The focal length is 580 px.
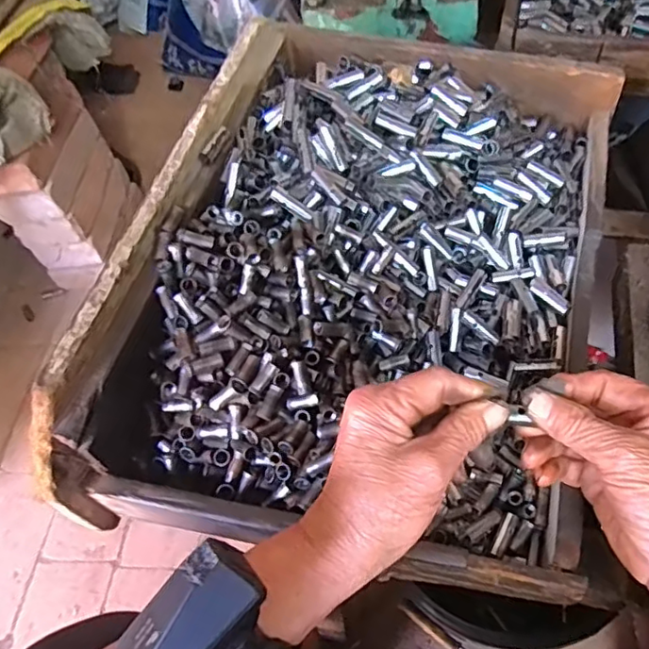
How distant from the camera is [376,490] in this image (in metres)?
0.266

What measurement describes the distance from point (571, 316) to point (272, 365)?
256 mm

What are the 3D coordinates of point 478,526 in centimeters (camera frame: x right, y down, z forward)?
(11.1, 14.5, 39.3)

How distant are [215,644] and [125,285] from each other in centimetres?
27.7

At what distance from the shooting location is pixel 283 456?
403 millimetres

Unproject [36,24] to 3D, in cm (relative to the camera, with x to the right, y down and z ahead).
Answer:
(-42.0, -43.9, 96.6)

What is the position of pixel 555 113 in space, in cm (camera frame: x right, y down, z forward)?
(24.0, -21.7, 59.8)

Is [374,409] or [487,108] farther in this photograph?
[487,108]

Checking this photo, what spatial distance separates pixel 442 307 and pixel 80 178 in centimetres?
83.3

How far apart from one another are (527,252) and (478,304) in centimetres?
6.7

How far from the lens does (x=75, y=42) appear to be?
104.2cm

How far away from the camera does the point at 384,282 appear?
0.487 metres

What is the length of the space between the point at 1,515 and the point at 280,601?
2.660 feet

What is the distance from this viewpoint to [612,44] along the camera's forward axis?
2.011 ft

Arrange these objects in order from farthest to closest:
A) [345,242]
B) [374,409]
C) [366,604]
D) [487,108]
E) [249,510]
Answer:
1. [366,604]
2. [487,108]
3. [345,242]
4. [249,510]
5. [374,409]

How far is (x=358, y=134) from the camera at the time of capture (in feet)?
1.680

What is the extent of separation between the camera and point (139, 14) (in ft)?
5.754

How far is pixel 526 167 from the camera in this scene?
0.544 metres

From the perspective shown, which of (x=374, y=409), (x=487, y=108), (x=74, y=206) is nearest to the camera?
(x=374, y=409)

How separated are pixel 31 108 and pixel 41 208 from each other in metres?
0.154

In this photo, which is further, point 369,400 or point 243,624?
point 369,400

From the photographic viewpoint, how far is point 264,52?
0.596m
